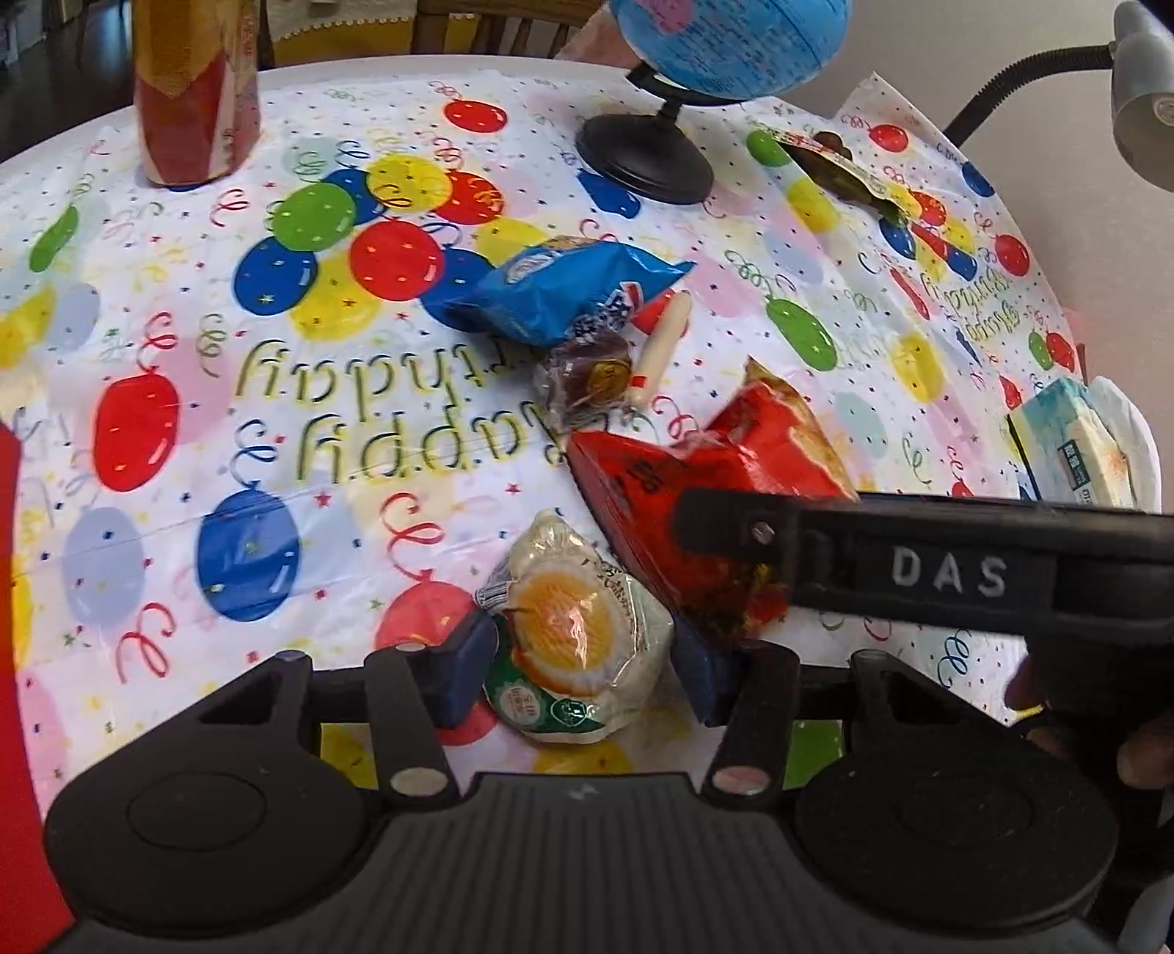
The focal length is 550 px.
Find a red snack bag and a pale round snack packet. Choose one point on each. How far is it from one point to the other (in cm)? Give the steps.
Red snack bag: at (768, 445), depth ≈ 15.9 cm
Pale round snack packet: at (585, 637), depth ≈ 14.3 cm
Difference across the image ≈ 7.7 cm
Depth difference = 15.9 − 14.3 = 1.6 cm
Total distance = √(difference across the image² + depth difference²) = √(7.7² + 1.6²) = 7.9 cm
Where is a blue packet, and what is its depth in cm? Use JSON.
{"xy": [569, 286], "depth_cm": 18.7}
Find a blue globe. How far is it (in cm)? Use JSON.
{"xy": [719, 48], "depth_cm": 19.9}
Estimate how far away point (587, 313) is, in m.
0.194
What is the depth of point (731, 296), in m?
0.281
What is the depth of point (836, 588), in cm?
9.4
